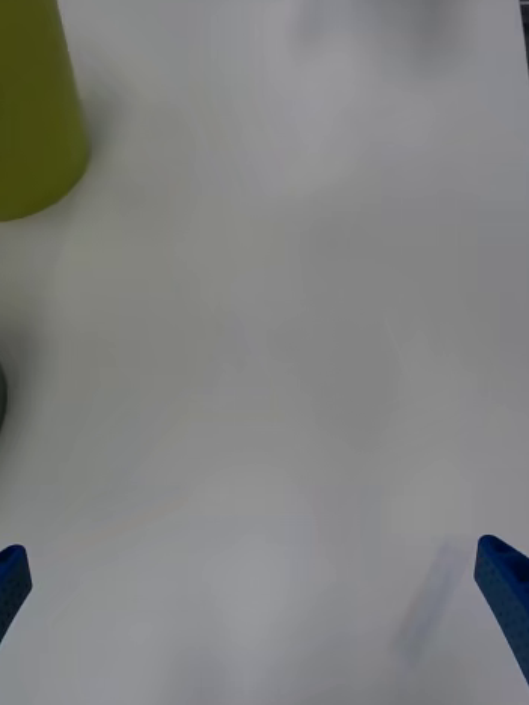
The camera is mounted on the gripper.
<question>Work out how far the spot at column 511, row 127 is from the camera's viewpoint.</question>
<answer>0.579 metres</answer>
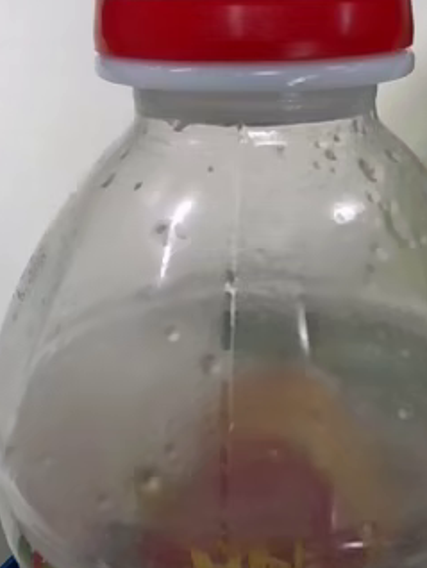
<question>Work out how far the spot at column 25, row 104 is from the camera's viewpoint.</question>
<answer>0.500 metres</answer>
